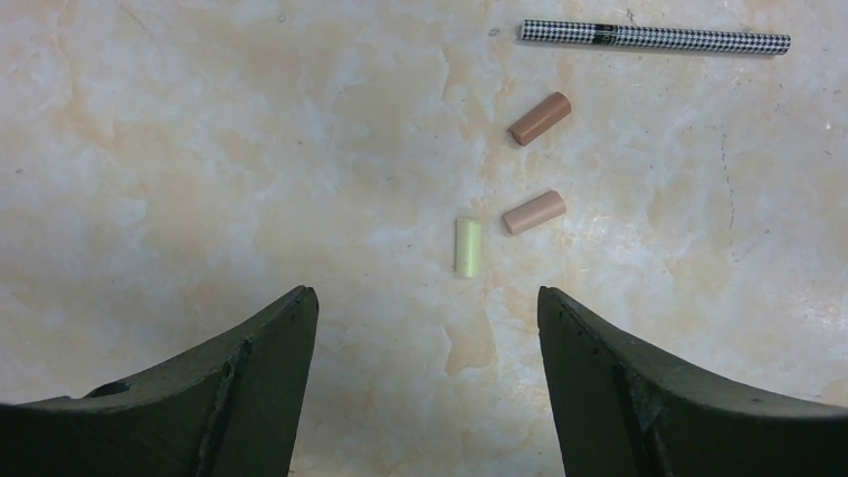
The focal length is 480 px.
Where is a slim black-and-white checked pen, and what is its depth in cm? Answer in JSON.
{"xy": [537, 31], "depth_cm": 23.6}
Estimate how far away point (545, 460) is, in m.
0.279
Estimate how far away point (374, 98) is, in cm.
25.2
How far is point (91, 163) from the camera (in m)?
0.264
